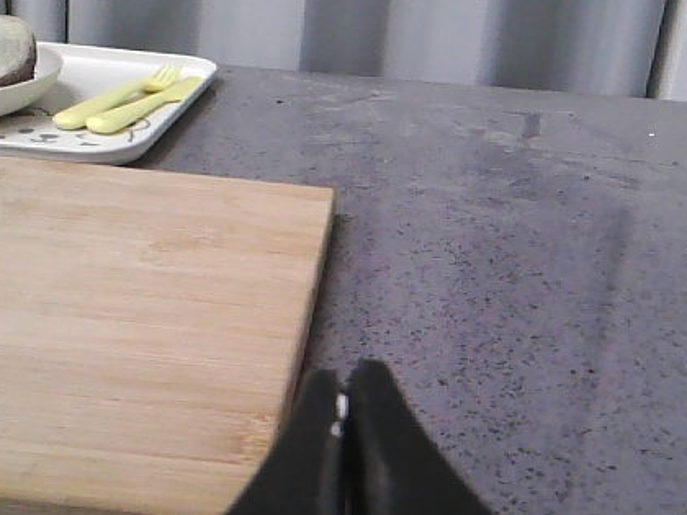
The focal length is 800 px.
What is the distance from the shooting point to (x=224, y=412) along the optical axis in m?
0.248

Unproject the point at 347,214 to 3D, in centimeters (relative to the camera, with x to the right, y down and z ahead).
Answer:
(0.2, -2.3, 43.8)

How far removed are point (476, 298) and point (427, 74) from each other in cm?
45.6

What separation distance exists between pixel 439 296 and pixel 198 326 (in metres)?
0.117

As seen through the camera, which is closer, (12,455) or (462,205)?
(12,455)

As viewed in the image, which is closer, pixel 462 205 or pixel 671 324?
pixel 671 324

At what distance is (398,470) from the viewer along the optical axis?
0.282 ft

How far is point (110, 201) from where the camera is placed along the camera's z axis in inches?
15.17

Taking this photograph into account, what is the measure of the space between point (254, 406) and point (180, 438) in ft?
0.085

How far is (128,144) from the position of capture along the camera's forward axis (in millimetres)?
470

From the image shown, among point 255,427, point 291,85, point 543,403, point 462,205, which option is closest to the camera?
point 255,427

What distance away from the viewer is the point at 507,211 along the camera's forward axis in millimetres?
461

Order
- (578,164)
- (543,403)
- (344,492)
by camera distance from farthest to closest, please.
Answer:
(578,164) > (543,403) > (344,492)

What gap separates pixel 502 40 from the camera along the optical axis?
74.2 cm

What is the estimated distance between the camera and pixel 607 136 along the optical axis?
61.7 cm

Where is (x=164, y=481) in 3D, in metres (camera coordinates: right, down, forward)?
(-0.048, 0.060, 0.220)

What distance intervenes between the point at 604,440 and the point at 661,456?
1.8cm

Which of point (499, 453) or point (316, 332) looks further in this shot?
point (316, 332)

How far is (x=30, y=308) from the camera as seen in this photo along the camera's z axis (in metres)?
0.293

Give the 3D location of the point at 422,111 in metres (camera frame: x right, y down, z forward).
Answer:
(0.064, -0.118, 0.644)

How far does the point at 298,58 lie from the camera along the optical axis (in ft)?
2.474

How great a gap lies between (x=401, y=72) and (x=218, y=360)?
567 mm

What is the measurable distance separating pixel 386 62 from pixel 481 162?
0.950ft
